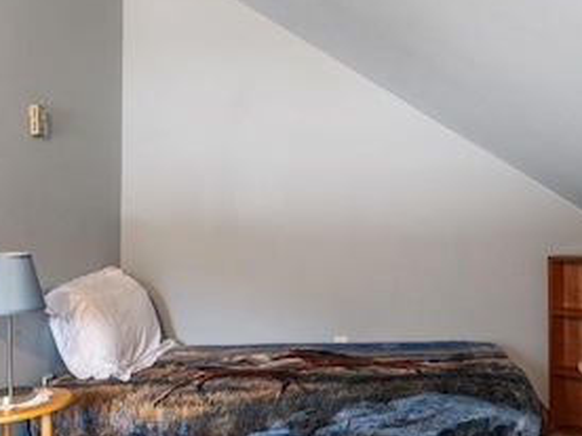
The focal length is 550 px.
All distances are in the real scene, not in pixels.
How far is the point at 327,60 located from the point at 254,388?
191 cm

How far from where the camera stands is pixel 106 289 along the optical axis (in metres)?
2.82

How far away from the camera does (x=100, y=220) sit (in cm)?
315

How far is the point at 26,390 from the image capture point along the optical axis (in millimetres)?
2257

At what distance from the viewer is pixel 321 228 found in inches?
129

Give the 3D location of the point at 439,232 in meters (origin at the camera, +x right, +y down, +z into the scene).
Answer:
(0.89, 0.09, 3.16)

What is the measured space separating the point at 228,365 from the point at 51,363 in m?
0.76

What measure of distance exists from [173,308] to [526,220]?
6.94 ft

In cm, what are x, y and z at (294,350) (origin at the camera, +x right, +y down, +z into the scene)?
(5, 71, 300)

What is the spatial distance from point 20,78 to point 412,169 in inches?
76.4

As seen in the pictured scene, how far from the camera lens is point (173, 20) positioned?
339 centimetres

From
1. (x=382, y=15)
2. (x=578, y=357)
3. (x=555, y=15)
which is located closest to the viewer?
(x=555, y=15)

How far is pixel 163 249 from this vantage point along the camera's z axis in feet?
11.1

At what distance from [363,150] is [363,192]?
0.25 m

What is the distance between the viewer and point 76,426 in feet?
7.70

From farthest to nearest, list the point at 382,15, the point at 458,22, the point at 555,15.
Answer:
the point at 382,15, the point at 458,22, the point at 555,15

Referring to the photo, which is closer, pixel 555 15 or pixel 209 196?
pixel 555 15

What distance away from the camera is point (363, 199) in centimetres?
323

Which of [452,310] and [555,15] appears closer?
[555,15]

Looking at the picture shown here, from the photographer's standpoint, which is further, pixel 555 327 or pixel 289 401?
pixel 555 327

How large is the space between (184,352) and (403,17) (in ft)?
6.58

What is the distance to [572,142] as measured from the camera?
2.05 m

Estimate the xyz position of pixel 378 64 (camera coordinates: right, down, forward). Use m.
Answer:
(0.47, -0.79, 2.80)
